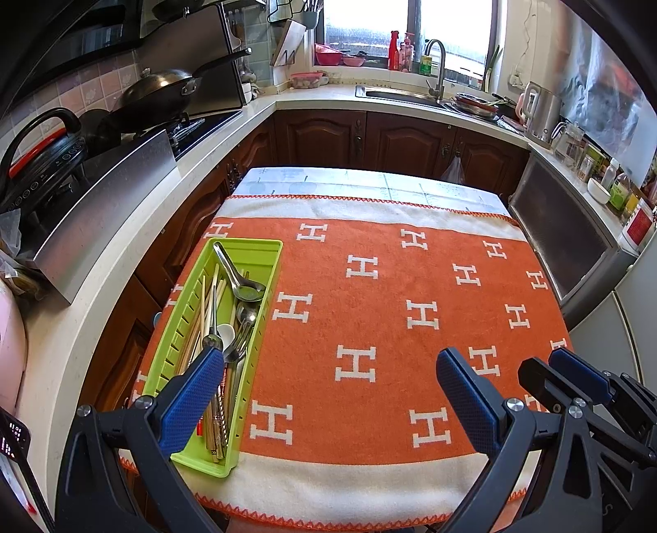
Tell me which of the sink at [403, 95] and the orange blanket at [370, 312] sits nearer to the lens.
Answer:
orange blanket
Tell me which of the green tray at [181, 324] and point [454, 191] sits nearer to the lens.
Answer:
green tray at [181, 324]
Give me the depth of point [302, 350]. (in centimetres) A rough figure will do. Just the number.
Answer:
29
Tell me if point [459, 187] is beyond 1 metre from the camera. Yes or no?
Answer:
No.
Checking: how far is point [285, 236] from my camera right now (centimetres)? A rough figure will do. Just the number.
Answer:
41
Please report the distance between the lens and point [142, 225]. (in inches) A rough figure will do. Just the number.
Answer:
12
